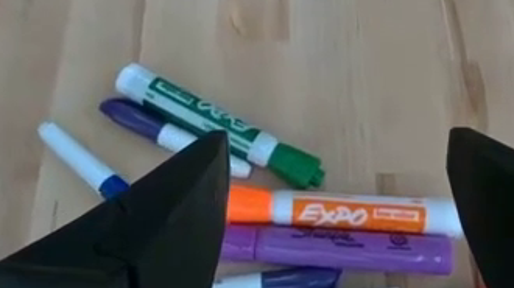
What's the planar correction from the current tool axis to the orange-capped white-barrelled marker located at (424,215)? 1.9 inches right and 3.7 inches down
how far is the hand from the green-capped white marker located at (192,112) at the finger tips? around 6.6 inches
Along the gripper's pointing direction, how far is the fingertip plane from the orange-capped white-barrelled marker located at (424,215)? around 4.2 inches
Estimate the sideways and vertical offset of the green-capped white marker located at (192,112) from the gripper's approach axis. 2.6 inches left and 2.3 inches down
